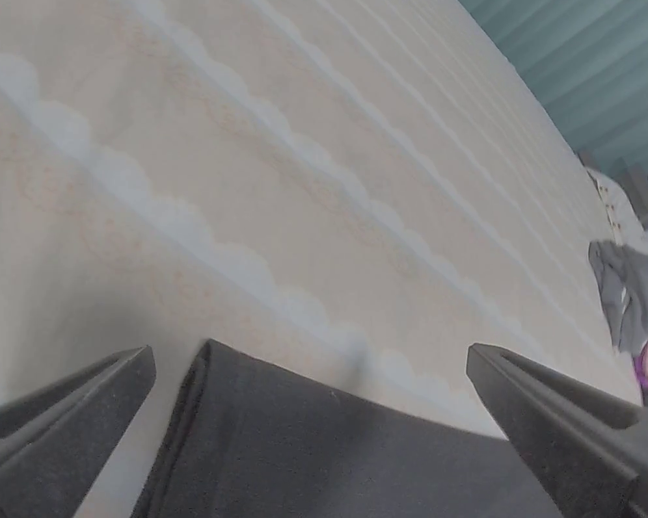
Which object, the surface at <505, 269> or the surface at <324, 284>, has more distance to the camera?
Answer: surface at <505, 269>
Where along the depth axis is the surface at <553, 164>, counting from the camera in cm? A rough figure will do. Number only.
Answer: 64
For this image, determine the depth of the surface at <431, 305>. Use cm. A rough figure will do. Number only.
Answer: 19
Give the 3D distance separating the surface at <253, 420> and the surface at <511, 264>. Use cm. A rough figure will do. Number only.
Answer: 26
